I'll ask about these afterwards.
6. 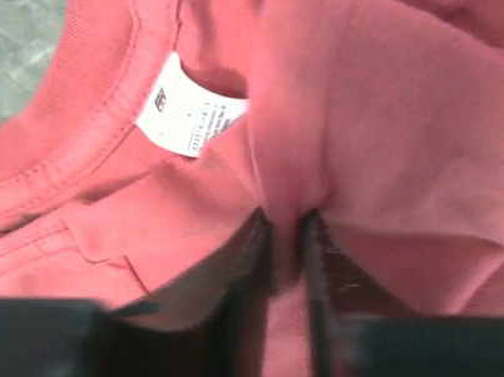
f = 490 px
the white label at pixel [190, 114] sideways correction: Left: 26 mm
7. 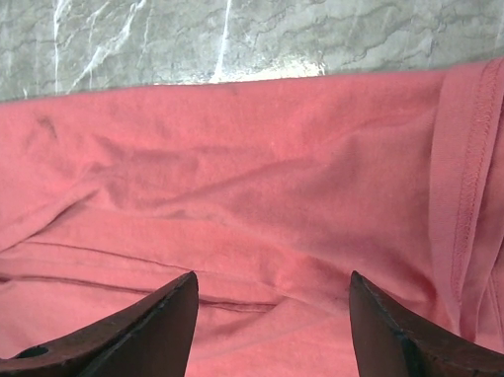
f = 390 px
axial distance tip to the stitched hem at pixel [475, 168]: 57 mm
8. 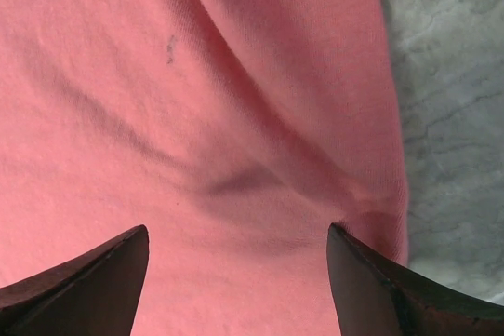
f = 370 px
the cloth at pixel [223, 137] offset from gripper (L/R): Left: 5 mm
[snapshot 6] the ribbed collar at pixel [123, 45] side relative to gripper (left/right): Left
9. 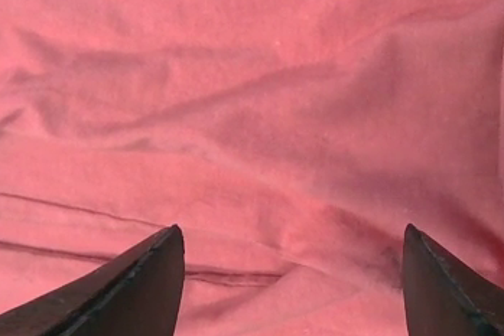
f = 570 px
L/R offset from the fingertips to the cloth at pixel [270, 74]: Left: 10 mm
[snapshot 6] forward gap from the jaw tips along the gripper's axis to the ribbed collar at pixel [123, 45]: 25 mm
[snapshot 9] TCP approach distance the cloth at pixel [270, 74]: 82 mm
